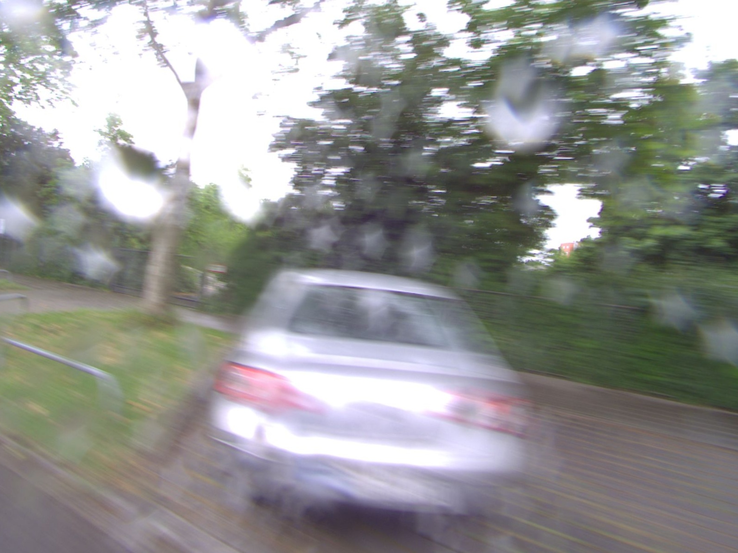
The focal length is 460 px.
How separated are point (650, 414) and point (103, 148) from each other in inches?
1631

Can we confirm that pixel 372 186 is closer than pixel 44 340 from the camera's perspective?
No

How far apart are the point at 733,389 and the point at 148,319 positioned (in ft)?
28.7

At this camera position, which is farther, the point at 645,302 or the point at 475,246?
the point at 475,246

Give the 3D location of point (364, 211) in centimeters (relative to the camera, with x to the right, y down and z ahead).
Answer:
(-10, -126, 921)

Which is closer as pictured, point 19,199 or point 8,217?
point 19,199

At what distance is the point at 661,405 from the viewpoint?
21.8ft

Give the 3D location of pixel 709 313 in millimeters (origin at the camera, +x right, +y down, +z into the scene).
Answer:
(4935, 526, 6912)

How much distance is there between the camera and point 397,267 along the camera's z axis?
9.34 metres

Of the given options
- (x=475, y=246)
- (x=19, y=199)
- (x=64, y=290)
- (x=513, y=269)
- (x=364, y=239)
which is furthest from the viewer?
(x=19, y=199)

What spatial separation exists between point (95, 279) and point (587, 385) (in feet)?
45.8

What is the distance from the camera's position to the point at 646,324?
286 inches

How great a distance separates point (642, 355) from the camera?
7.18 metres

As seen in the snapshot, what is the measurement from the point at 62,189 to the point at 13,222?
391 centimetres

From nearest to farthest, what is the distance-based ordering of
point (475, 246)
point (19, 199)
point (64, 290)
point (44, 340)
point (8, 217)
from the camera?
point (44, 340)
point (475, 246)
point (64, 290)
point (19, 199)
point (8, 217)

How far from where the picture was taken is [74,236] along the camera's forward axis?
47.5 ft

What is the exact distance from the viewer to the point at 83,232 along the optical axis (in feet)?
48.9

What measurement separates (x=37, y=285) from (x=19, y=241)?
8.63m

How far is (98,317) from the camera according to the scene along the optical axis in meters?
8.27

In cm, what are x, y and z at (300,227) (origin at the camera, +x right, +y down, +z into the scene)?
(-158, -108, 1048)

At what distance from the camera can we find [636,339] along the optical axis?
7436mm

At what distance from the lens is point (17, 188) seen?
19070 millimetres

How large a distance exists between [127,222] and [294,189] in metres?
7.59
